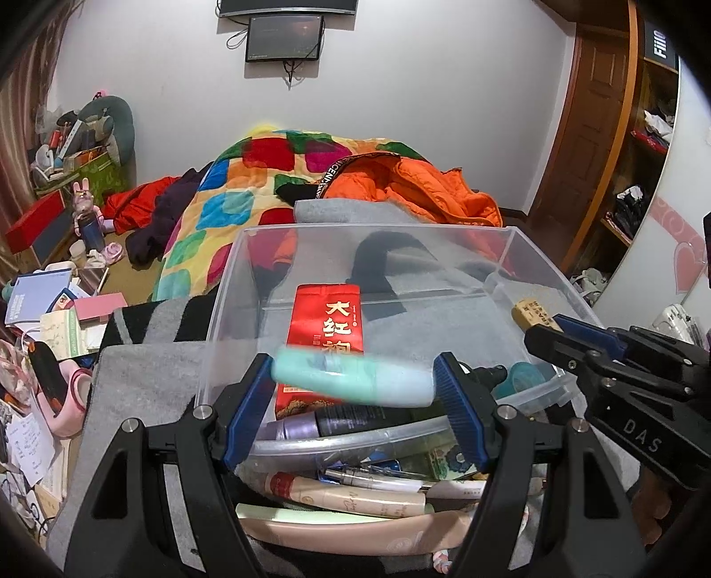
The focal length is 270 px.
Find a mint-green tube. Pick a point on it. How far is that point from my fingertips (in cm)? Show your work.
Where the fingertips would meet: pixel (355, 358), depth ≈ 13.1 cm
Mint-green tube: pixel (350, 378), depth ≈ 10.6 cm
Ahead = object depth - fingertip depth = 10.6 - 13.1 = -2.5 cm
Right of the fingertips ≈ -0.2 cm
Down from the fingertips ≈ 0.2 cm
Distance = sqrt(ahead^2 + right^2 + down^2) = sqrt((-2.5)^2 + (-0.2)^2 + 0.2^2) = 2.5 cm
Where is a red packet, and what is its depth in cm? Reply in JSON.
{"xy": [326, 329], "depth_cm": 20.0}
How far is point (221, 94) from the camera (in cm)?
112.8
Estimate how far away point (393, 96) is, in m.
1.35
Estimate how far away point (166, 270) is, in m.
0.43
